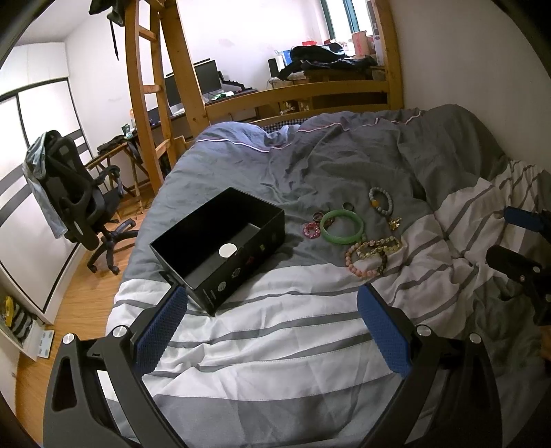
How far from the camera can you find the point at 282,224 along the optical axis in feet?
1.063

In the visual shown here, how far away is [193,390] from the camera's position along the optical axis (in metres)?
0.157

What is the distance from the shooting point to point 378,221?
13.01 inches

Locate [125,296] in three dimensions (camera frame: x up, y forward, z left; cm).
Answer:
(-10.0, 25.3, 22.5)

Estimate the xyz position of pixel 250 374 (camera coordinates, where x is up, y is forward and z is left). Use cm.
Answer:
(-14.1, 17.3, 2.4)

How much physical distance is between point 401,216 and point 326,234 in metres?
0.147

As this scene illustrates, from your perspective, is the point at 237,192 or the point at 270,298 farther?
the point at 237,192

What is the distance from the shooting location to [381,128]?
571 mm

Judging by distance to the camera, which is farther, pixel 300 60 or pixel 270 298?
pixel 300 60

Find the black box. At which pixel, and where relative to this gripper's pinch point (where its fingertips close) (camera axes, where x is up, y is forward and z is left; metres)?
(220, 246), offset (0.007, 0.222, 0.090)

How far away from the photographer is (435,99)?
66.7 centimetres

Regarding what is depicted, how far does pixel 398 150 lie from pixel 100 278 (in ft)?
6.089

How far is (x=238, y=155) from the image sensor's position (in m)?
0.585

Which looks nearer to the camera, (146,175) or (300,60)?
(300,60)

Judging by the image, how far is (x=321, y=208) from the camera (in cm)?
38.4

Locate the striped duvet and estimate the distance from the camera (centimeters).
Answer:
(276, 345), 19.8 centimeters

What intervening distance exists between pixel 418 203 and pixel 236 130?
607 mm

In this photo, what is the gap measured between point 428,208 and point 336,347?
0.932ft

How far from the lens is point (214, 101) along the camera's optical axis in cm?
146.9
